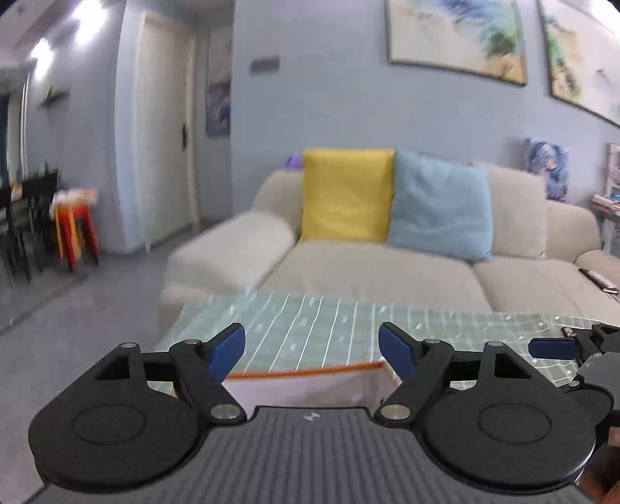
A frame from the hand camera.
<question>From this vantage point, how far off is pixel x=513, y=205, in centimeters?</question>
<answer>Close to 104.5 cm.</answer>
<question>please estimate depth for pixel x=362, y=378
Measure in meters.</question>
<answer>Roughly 0.397 m from the viewpoint.</answer>
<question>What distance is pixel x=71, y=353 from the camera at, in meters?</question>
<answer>The depth is 1.033 m.</answer>
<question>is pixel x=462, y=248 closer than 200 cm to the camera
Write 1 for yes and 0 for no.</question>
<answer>1</answer>
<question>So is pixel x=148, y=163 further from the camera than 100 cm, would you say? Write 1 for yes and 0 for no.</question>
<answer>1</answer>
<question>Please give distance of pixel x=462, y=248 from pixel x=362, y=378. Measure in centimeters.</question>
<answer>About 84.1 cm.</answer>
